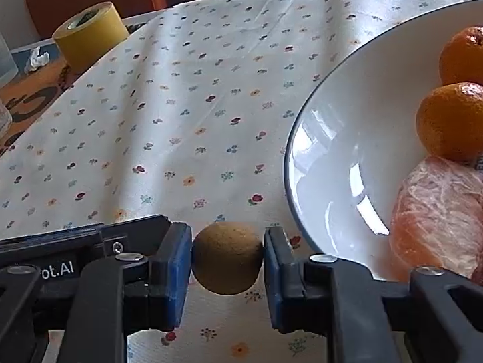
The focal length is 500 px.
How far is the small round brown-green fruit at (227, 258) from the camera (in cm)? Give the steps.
Actual span ~ 2.0 cm
Edge pixels: (225, 295), (229, 222)
Span in pixels = sqrt((229 - 225)**2 + (295 - 222)**2) = 73 px
Distance from the camera = focal length * actual span / span in pixels = 500 * 2.0 / 73 = 13.7 cm
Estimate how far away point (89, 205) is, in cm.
31.2
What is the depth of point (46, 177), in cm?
36.1
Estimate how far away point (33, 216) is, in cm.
32.6
